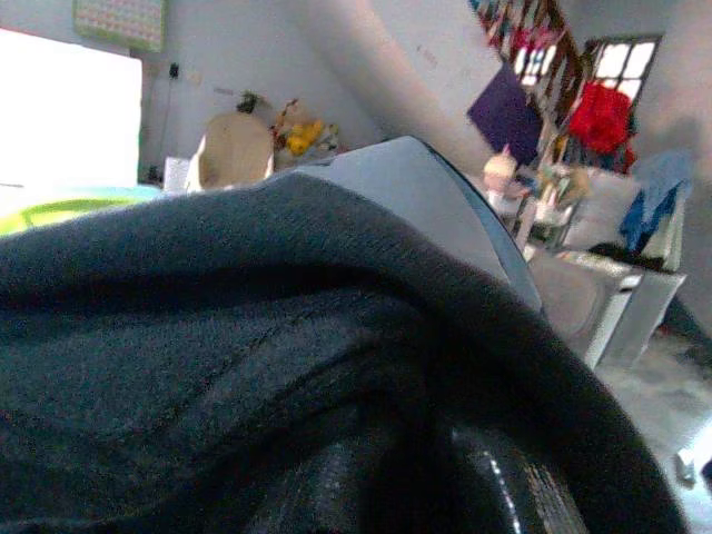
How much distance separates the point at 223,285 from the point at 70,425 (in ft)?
0.087

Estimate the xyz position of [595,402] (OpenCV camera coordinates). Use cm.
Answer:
(3.5, 2.0, 6.4)

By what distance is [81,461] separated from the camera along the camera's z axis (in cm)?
6.0

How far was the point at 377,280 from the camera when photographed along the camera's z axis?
0.066 metres

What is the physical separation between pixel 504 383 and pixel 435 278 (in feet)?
0.064

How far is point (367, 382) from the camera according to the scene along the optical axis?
6.4cm

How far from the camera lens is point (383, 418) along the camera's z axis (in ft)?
0.213

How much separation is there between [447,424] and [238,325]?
34mm

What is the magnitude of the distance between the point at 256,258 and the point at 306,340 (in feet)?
0.045

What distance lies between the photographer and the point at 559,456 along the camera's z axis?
6.4cm

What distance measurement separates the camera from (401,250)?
0.065 metres

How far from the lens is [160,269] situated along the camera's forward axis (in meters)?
0.064

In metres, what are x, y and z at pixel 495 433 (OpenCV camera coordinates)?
(0.020, 0.024, 0.063)

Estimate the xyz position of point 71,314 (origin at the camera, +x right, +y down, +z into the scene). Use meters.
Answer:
(-0.042, 0.007, 0.067)

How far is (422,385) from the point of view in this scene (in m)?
0.068

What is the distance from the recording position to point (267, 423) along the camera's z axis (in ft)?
0.198

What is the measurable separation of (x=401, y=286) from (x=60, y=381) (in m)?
0.049
